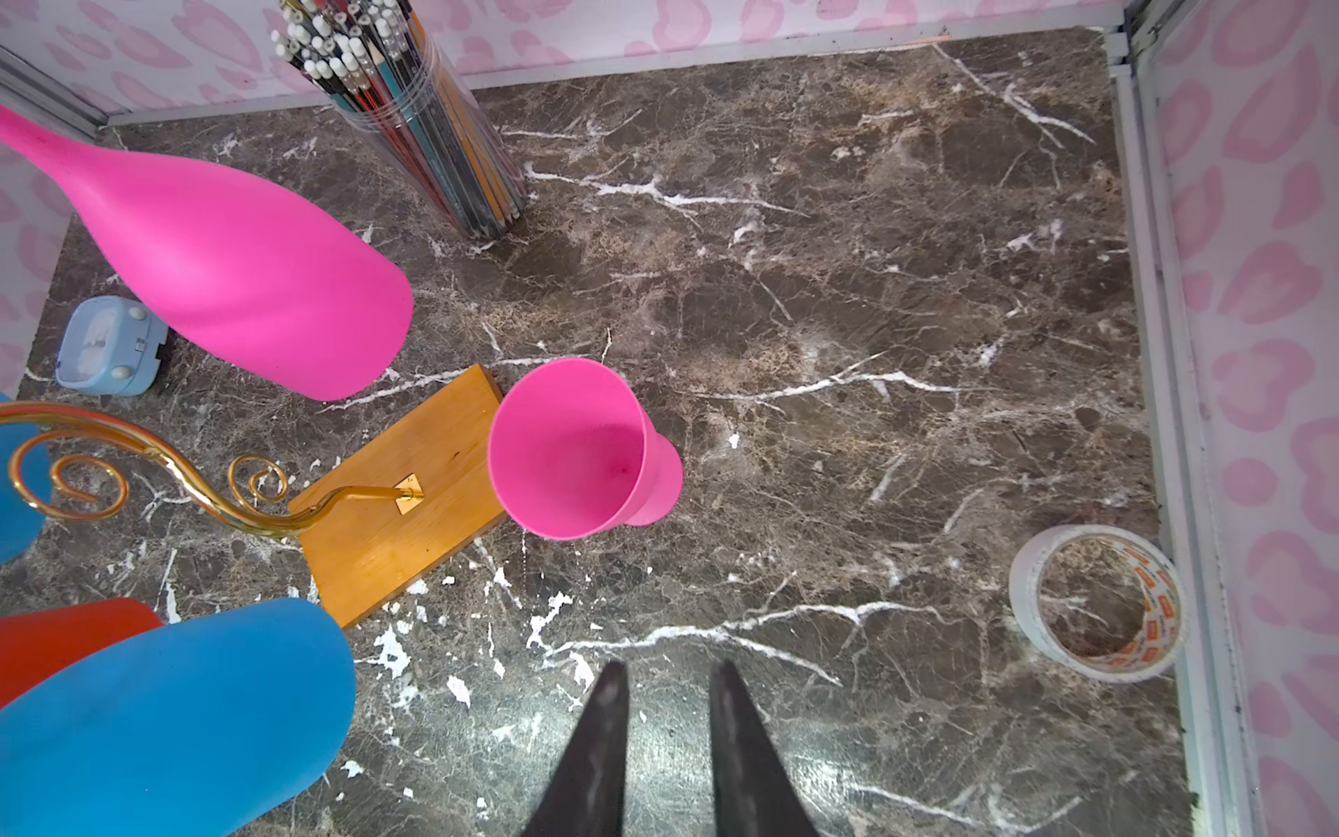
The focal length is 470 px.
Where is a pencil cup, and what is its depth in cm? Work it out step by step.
Position in the image: (429, 129)
Opposite edges: (364, 56), (519, 216)
Size in pixels = sqrt((519 - 364)**2 + (216 - 56)**2) = 223 px
Real size ~ 16.6 cm
Depth = focal length * real size / size in pixels = 470 * 16.6 / 223 = 35.0 cm
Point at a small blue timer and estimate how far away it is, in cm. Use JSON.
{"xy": [114, 333], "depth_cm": 45.7}
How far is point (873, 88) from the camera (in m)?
0.42
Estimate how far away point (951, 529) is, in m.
0.34
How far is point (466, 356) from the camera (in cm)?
44.0
